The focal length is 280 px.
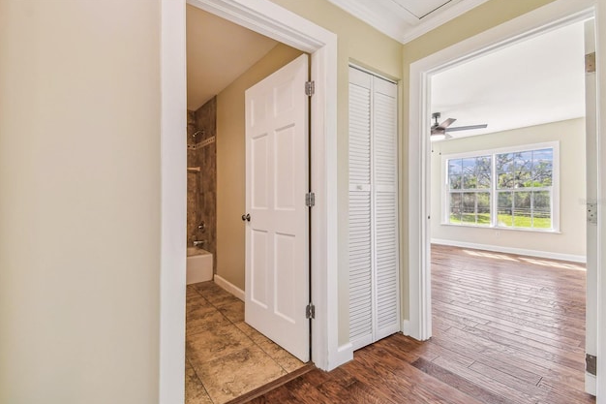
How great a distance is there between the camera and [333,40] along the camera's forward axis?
5.95 feet

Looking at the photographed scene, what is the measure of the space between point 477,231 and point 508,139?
81.2 inches

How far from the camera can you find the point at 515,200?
18.9 feet

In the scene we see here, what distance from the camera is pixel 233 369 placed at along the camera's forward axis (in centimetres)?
180

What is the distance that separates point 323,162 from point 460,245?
6.15 meters

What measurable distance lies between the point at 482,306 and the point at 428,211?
1521 millimetres

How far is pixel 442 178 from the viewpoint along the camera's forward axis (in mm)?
6836

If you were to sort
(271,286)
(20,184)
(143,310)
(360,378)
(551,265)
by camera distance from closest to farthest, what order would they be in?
(20,184), (143,310), (360,378), (271,286), (551,265)

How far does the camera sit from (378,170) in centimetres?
218

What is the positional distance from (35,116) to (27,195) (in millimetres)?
297

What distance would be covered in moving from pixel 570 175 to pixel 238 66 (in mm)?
6010

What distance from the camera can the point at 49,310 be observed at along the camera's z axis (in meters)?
1.07

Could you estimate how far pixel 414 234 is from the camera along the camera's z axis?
219 cm

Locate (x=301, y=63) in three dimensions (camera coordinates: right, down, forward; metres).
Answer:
(-0.01, -0.94, 1.88)

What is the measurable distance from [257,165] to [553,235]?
5993 mm

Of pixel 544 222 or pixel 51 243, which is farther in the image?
pixel 544 222

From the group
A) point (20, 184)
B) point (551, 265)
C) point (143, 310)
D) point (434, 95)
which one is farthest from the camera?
point (551, 265)

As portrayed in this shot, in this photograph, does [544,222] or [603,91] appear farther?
[544,222]

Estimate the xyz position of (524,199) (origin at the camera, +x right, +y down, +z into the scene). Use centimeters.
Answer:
(451, -6, 566)

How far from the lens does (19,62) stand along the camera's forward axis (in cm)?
103

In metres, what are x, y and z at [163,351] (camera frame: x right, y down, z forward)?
(-0.62, 0.66, 1.24)

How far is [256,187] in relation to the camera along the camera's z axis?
2.32 metres

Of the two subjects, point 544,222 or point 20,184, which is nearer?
point 20,184
